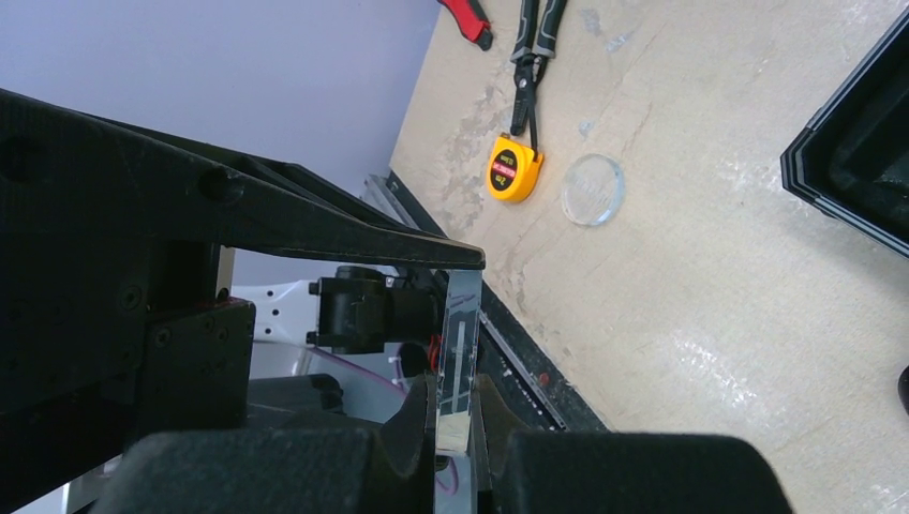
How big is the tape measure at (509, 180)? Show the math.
True size ≈ 5.4 cm
Edges: (503, 201), (521, 145)
Size in the image = √((521 − 503)² + (201 − 145)²) = 59 px
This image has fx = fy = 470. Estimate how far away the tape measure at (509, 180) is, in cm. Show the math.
Distance = focal length × true size / size in the image = 470 × 5.4 / 59 = 43.0 cm
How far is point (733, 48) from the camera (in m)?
0.295
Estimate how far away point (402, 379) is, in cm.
59.8
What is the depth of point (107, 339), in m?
0.110
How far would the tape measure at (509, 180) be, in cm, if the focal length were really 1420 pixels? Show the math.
Distance = focal length × true size / size in the image = 1420 × 5.4 / 59 = 130.0 cm
